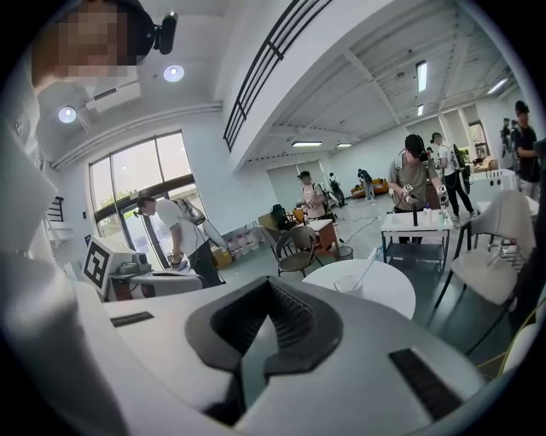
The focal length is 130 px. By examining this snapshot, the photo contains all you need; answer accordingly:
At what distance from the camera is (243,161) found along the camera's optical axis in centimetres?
332.9

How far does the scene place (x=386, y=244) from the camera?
181.7cm

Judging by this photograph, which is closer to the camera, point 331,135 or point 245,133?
point 245,133

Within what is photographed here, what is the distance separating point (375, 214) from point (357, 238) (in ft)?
4.64

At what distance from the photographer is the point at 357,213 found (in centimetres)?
383.5

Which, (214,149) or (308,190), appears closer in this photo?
(308,190)

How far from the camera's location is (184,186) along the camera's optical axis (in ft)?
11.58

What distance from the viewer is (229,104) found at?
302.7 cm

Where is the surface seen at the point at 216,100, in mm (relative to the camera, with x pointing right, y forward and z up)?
(-1799, 3189, 3747)

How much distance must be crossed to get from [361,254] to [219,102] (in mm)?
5653

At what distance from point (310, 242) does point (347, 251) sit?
0.48 m

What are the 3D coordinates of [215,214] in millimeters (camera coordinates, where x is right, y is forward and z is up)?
(-1680, 3689, 0)

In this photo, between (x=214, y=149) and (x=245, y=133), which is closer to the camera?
(x=245, y=133)

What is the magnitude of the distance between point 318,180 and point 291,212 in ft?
8.17

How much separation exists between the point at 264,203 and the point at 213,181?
1.82 meters

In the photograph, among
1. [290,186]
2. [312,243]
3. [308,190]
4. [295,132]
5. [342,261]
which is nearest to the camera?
[342,261]

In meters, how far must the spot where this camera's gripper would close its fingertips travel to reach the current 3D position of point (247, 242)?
3.59

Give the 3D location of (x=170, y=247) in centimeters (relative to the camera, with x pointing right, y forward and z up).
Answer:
(-304.1, 322.8, -100.4)

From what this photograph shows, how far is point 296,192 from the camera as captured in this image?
17.014ft

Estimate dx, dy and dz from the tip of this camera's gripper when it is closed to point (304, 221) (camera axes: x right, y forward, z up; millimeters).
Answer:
(563, 1970, -74)

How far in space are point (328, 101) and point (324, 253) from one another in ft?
9.53

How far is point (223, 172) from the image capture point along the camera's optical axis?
12.788ft

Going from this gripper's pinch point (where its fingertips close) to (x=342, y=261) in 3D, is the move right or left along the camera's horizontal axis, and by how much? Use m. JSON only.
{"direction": "right", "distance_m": 0.409}

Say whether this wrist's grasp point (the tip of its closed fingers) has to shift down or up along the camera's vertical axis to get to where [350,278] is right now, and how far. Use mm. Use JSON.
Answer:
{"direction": "down", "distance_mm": 196}

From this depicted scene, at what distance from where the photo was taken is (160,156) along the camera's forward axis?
10.432 feet

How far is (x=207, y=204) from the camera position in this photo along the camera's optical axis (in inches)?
142.60

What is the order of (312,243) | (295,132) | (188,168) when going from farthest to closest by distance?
(188,168) → (295,132) → (312,243)
